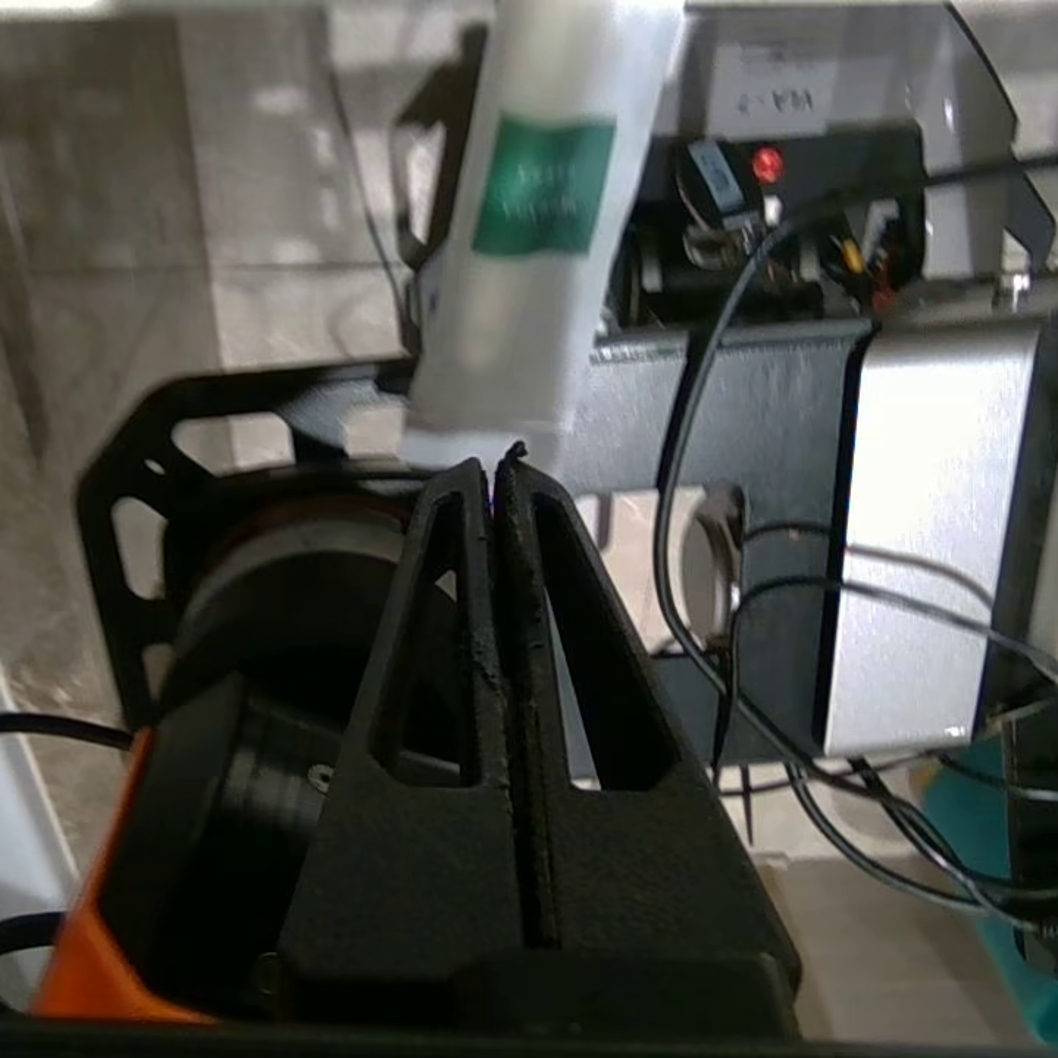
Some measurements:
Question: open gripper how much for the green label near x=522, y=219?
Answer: I'd estimate 2.4 cm.

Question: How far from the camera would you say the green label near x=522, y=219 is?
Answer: 19.5 cm or so.

